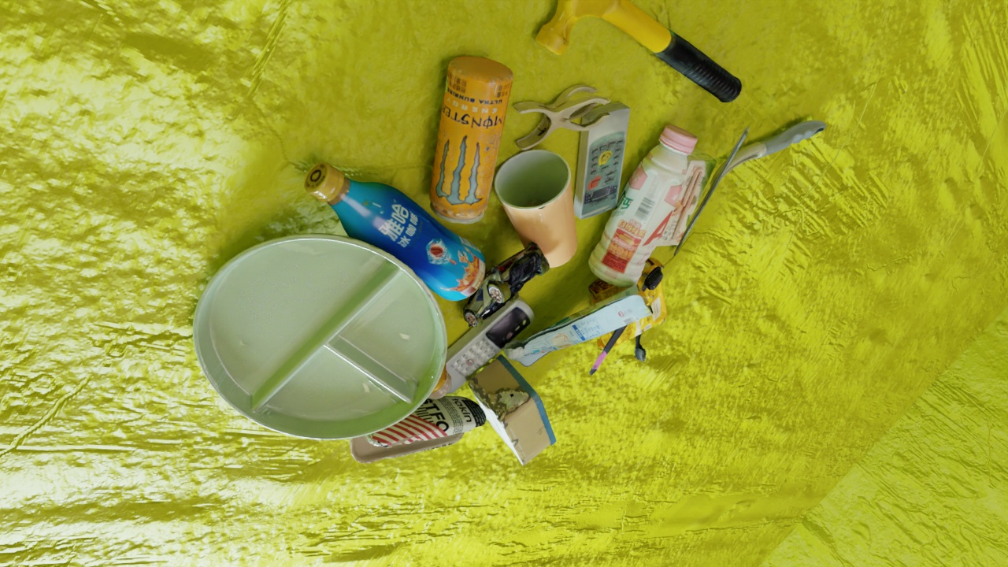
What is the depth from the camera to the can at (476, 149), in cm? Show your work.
Opposite edges: (484, 57), (450, 222)
True size parallel to the image plane: about 15.5 cm
Size in the image = sqrt((484 - 450)^2 + (222 - 57)^2) = 168 px
Focal length: about 720 px
Depth = focal length * true size / size in the image = 720 * 15.5 / 168 = 66.4 cm
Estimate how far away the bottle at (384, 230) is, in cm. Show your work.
Opposite edges: (309, 170), (481, 284)
True size parallel to the image plane: about 19.4 cm
Size in the image = sqrt((481 - 309)^2 + (284 - 170)^2) = 206 px
Depth = focal length * true size / size in the image = 720 * 19.4 / 206 = 67.8 cm
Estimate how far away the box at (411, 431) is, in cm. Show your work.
Opposite edges: (349, 443), (484, 412)
True size parallel to the image plane: about 17.0 cm
Size in the image = sqrt((484 - 349)^2 + (443 - 412)^2) = 139 px
Depth = focal length * true size / size in the image = 720 * 17.0 / 139 = 88.1 cm
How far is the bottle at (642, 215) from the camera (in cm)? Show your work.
Opposite edges: (684, 130), (606, 283)
True size parallel to the image plane: about 20.6 cm
Size in the image = sqrt((684 - 606)^2 + (283 - 130)^2) = 172 px
Depth = focal length * true size / size in the image = 720 * 20.6 / 172 = 86.2 cm
